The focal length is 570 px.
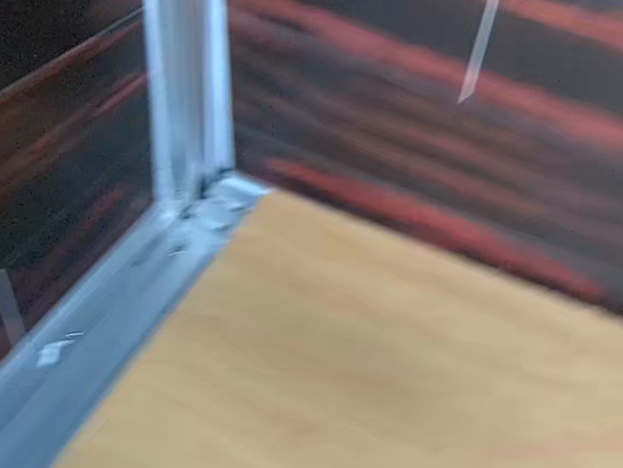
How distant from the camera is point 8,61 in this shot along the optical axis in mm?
381

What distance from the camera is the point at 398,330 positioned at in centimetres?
44.8

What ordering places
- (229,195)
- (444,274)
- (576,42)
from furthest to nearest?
(229,195) > (444,274) > (576,42)

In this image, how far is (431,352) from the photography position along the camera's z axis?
43.6 cm

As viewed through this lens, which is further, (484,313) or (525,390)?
(484,313)

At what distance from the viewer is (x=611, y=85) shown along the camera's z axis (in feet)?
1.152

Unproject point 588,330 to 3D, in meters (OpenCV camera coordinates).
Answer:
(0.241, 0.078, 0.460)

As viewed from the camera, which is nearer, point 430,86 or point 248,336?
point 430,86

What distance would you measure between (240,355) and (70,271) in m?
0.168

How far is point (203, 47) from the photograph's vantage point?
1.566 feet

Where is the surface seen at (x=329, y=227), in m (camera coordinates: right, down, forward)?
(0.021, -0.006, 0.519)

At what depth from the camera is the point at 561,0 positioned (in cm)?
33.2

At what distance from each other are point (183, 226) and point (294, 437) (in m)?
0.219

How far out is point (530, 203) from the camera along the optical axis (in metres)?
0.441

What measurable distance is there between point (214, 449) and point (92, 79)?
0.262 meters

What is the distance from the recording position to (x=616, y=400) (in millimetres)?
418

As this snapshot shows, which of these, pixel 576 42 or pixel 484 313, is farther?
pixel 484 313

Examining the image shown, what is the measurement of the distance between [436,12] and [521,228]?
0.188 metres

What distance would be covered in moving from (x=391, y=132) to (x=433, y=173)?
0.049 metres

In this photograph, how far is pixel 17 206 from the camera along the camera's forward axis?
17.04 inches

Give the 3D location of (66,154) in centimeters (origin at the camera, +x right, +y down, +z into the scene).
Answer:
(-17.6, -5.6, 45.3)

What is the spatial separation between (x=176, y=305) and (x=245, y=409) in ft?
0.321

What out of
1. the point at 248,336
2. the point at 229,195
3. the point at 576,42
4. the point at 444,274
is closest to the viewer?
the point at 576,42
